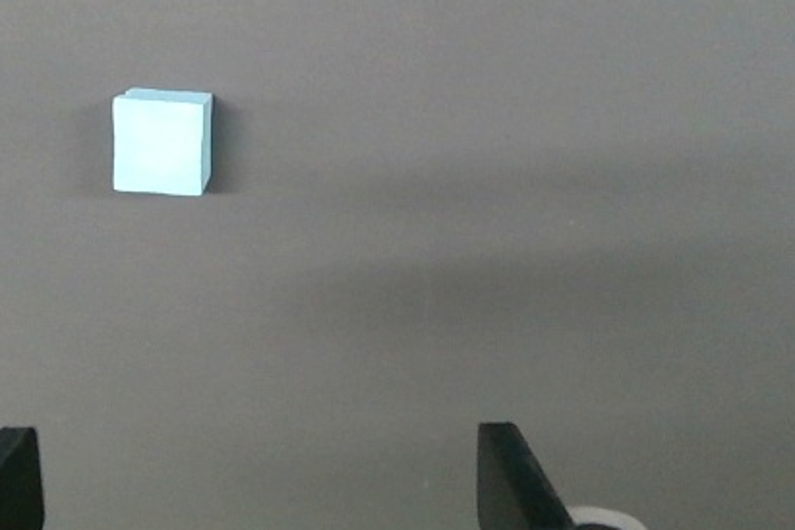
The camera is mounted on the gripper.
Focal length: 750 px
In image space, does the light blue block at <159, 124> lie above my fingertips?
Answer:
Yes.
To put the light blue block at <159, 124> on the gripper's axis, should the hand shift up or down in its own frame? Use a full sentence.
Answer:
In the gripper's frame, the vertical direction toward the light blue block at <159, 124> is up.
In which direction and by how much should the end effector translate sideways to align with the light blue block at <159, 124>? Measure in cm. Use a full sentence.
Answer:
The horizontal offset in the image from the tool tip to the light blue block at <159, 124> is 8.6 cm left.
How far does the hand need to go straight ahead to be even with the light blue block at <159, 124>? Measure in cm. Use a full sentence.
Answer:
Depth-wise, along the approach, the light blue block at <159, 124> lies in front of the fingers by 32.1 cm.
